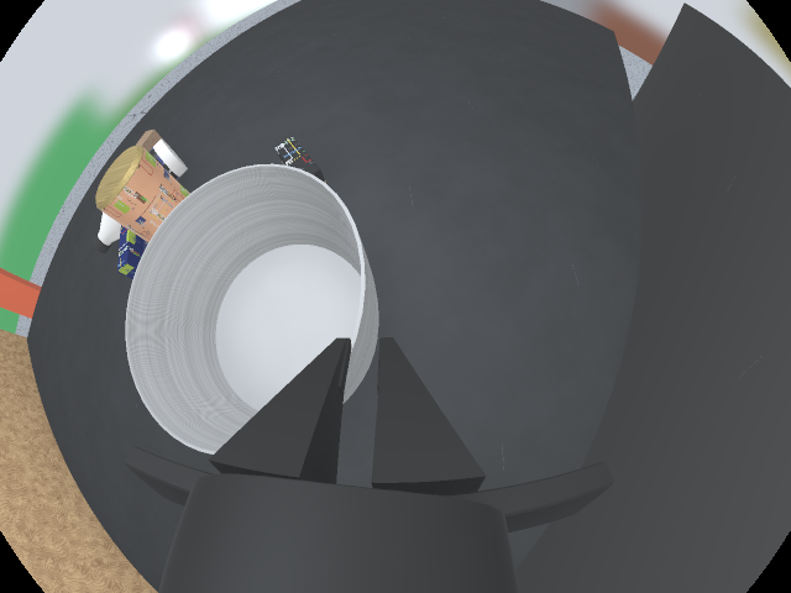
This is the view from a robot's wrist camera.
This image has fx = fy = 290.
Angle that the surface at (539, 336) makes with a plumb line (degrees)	90
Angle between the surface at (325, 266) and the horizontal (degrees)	0
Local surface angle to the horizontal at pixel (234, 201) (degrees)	89
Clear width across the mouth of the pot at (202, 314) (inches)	6
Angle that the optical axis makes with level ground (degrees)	73
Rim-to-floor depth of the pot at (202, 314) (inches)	4
